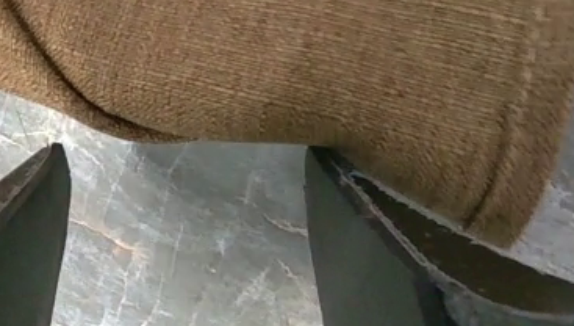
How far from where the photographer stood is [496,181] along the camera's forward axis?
0.431ft

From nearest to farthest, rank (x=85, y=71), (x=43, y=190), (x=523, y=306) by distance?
1. (x=523, y=306)
2. (x=43, y=190)
3. (x=85, y=71)

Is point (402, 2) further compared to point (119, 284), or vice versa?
point (119, 284)

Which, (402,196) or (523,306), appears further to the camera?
(402,196)

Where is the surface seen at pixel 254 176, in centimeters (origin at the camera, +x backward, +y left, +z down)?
(-16.7, 0.9, 0.3)

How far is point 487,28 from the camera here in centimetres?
12.6

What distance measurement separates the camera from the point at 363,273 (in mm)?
103

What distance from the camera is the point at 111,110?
14.2cm

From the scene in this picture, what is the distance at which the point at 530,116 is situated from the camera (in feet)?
0.418

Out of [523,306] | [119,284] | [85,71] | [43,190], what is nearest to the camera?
[523,306]

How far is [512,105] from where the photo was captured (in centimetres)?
12.7

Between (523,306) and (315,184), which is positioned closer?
(523,306)

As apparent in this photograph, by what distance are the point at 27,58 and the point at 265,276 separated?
0.255 feet

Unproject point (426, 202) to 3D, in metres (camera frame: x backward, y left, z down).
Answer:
(-0.138, -0.026, 0.007)

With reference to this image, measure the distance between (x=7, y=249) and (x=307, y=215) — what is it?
0.072m

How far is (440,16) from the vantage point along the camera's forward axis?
127mm

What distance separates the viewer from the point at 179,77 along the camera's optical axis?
0.449ft

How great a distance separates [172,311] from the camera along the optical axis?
0.178 meters

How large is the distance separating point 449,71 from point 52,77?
81mm

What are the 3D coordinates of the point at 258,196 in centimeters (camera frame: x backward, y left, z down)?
(-16.7, 0.7, 0.8)

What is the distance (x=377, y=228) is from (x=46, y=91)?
0.081 metres

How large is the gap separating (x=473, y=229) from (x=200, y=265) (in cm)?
6.9

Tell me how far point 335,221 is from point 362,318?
0.067 ft
